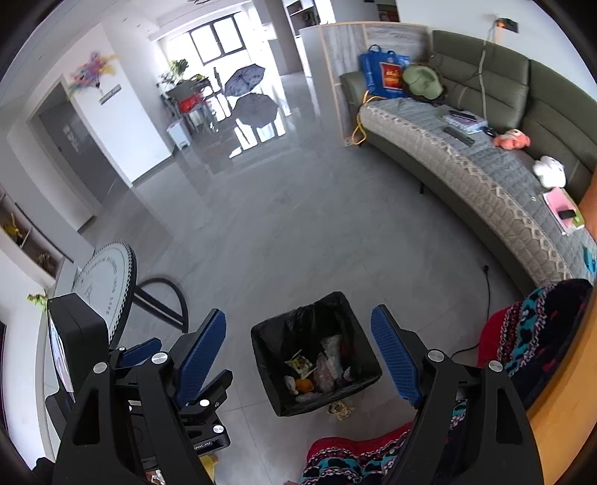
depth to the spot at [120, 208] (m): 2.2
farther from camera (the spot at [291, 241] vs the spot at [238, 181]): spot at [238, 181]
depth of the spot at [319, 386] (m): 0.7
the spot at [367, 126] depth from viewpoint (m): 1.2
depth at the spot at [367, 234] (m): 1.1
